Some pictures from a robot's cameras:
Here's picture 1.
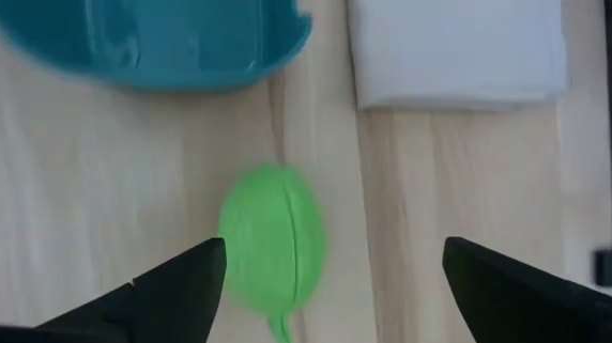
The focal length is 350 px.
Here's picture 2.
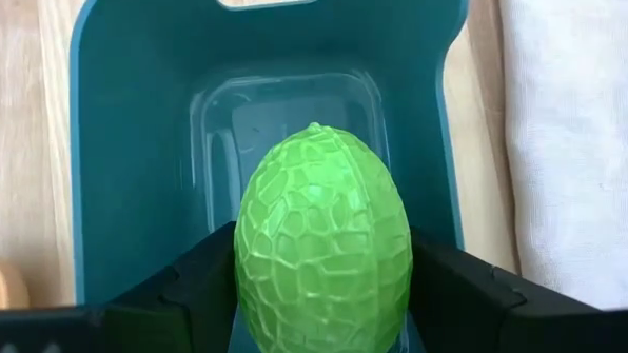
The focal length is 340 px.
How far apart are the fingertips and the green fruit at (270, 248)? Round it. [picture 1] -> 0.04 metres
